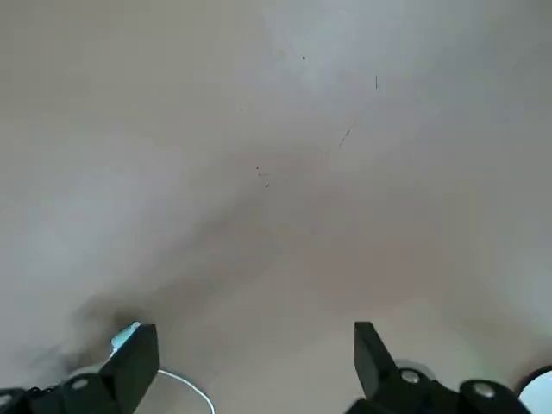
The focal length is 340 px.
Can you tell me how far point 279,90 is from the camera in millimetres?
435

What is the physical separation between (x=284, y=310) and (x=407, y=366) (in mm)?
236

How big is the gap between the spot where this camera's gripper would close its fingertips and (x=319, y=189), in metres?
0.335

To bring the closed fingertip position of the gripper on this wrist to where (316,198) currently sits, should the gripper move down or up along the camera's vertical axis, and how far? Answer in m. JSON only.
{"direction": "up", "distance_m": 0.068}

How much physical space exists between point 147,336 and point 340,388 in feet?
1.753

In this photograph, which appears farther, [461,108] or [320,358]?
[320,358]

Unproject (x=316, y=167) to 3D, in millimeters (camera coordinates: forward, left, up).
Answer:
(464, -54, 57)

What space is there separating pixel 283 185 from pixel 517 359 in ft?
1.615

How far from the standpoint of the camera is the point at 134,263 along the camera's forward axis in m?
0.514

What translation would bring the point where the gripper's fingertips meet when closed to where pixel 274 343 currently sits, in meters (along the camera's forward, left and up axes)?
(0.397, -0.004, -0.170)

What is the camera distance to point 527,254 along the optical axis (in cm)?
49.8

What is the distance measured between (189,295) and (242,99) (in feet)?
1.017

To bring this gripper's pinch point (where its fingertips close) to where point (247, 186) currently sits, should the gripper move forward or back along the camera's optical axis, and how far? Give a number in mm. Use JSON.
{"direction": "forward", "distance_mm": 319}

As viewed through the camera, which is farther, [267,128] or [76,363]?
[76,363]

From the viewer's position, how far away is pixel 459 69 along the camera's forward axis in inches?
16.67

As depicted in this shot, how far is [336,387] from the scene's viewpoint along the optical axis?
578 mm

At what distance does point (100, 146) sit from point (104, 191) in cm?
6.6

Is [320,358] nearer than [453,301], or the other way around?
[453,301]

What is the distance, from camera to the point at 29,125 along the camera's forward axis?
1.489 feet

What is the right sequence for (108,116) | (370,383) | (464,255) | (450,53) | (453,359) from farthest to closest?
1. (453,359)
2. (464,255)
3. (108,116)
4. (450,53)
5. (370,383)

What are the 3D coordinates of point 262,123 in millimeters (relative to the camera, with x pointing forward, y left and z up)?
(448, 19, 114)

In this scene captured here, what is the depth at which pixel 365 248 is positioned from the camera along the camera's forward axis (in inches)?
19.65

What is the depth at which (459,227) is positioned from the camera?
0.486 m

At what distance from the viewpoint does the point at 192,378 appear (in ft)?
1.892

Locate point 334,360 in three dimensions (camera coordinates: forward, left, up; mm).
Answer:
(561, -96, -257)

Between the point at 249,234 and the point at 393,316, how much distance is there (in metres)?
0.267

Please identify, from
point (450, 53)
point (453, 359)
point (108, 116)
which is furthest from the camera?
point (453, 359)
